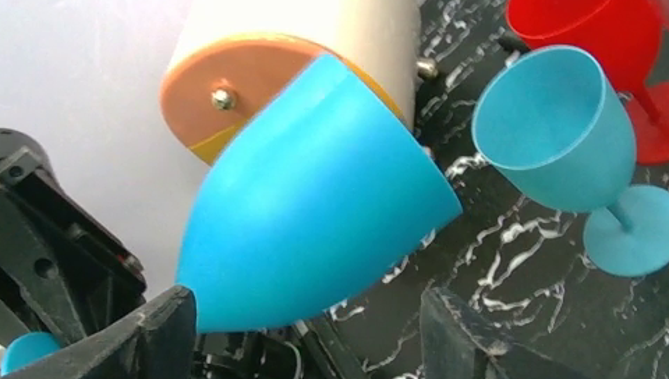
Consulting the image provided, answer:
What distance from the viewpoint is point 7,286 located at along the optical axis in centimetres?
25.5

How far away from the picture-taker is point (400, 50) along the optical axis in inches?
22.89

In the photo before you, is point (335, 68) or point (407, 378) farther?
point (407, 378)

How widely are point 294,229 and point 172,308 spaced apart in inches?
2.98

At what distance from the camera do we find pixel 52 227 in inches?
10.51

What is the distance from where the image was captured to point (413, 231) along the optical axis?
212mm

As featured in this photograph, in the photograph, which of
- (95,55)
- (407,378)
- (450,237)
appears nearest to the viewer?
(407,378)

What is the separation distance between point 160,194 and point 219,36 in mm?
337

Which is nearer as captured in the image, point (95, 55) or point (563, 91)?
point (563, 91)

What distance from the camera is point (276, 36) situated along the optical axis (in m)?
0.495

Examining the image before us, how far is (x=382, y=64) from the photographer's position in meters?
0.544

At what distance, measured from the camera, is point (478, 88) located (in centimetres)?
64.4

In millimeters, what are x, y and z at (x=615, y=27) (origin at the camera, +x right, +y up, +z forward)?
(169, 97, 367)

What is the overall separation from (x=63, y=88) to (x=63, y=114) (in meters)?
0.031

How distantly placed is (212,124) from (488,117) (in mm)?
297

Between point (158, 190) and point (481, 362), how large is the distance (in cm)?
73.9

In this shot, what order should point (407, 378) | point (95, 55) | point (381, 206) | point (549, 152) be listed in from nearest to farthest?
point (381, 206), point (549, 152), point (407, 378), point (95, 55)

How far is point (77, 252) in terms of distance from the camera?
28.1cm

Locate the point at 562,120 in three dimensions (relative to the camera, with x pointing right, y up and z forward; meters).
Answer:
(0.152, 0.046, 0.405)

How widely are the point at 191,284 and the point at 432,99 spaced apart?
1.683ft

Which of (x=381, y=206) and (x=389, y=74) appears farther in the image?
(x=389, y=74)

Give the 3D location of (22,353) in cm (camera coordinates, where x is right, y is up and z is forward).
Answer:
(-12.1, -6.4, 23.0)

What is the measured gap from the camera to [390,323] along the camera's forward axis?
22.23 inches
